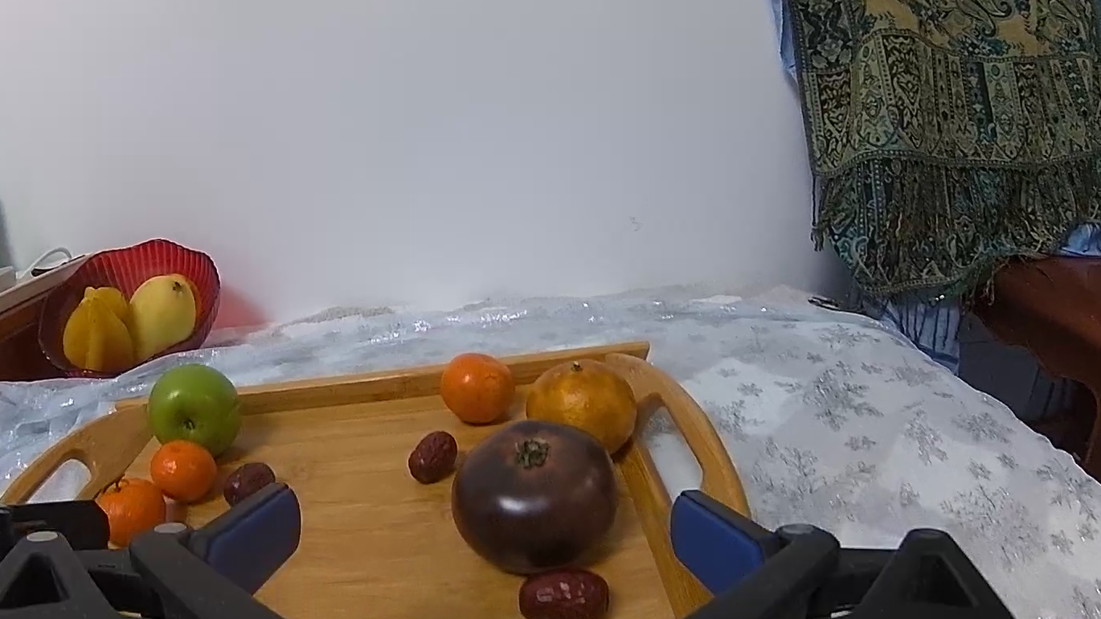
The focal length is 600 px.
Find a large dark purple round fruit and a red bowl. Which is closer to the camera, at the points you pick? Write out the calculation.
Large dark purple round fruit: pixel (536, 492), depth: about 21.0 cm
Red bowl: pixel (125, 267), depth: about 63.6 cm
Comparison: 21.0 < 63.6
Closer to the camera: large dark purple round fruit
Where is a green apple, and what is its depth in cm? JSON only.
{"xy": [193, 401], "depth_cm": 30.7}
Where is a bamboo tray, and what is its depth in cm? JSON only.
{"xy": [380, 571], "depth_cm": 23.3}
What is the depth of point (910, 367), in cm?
37.1
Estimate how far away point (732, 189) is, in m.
0.651
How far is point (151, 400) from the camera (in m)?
0.309
